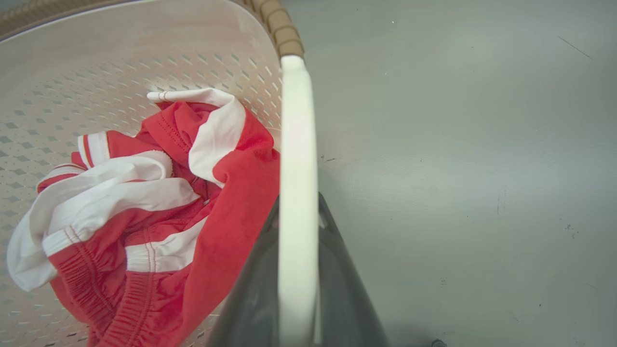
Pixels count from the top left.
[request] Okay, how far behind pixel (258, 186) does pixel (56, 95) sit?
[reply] 2.7 centimeters.
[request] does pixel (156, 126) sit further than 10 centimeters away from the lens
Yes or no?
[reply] yes
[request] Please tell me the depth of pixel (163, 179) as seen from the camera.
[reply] About 18.1 centimeters from the camera.
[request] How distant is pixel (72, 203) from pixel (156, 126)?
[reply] Around 8.1 centimeters.
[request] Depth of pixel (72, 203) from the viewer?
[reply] Close to 16.1 centimeters.
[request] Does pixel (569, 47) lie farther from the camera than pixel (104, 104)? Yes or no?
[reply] yes
